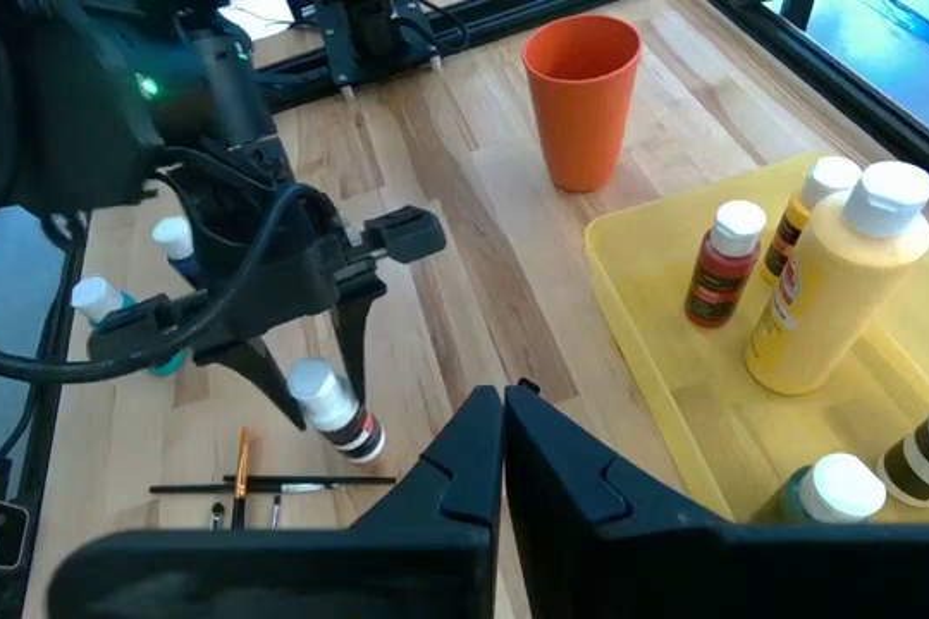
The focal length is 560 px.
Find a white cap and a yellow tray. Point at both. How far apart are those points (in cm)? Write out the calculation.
White cap: at (893, 191), depth ≈ 23.6 cm
Yellow tray: at (747, 432), depth ≈ 35.2 cm
Gap in the image plane ≈ 12.9 cm
Depth gap = 35.2 − 23.6 = 11.6 cm
Distance = √(gap in the image plane² + depth gap²) = √(12.9² + 11.6²) = 17.3 cm
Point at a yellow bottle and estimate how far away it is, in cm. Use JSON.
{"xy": [835, 172], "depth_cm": 32.7}
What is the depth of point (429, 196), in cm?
52.4
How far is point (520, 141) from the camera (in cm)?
54.5
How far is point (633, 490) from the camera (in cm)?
6.4
